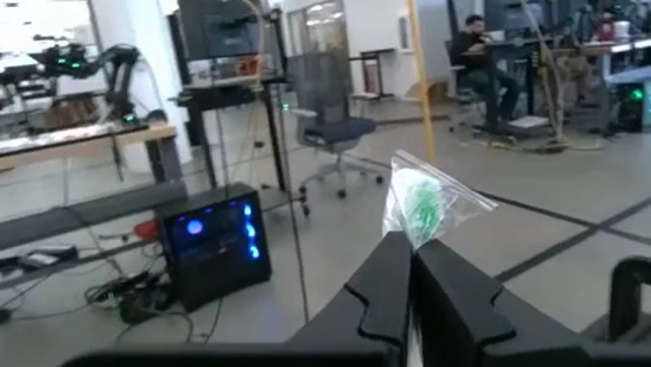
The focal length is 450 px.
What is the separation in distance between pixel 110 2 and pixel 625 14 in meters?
4.507

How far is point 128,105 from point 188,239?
83.8 centimetres

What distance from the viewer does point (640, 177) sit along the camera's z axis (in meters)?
2.862

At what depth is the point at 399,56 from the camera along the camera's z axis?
18.578ft

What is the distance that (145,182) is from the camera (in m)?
2.488

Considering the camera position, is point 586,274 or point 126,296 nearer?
point 586,274

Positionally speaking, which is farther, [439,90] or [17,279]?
[439,90]

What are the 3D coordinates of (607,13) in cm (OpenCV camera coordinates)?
(274.8, -166.0, 410.8)

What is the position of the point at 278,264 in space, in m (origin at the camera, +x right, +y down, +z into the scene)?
(-0.251, 0.436, 2.493)

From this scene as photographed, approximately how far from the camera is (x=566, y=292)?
72.45 inches

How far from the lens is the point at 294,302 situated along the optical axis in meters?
2.107

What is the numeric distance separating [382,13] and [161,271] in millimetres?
4289

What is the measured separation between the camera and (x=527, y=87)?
4171 millimetres

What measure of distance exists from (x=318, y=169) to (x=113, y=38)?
1778 mm

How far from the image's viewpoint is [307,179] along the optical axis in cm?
360.4

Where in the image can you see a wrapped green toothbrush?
[418,208]

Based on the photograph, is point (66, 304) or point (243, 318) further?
point (66, 304)

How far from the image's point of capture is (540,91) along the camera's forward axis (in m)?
4.114
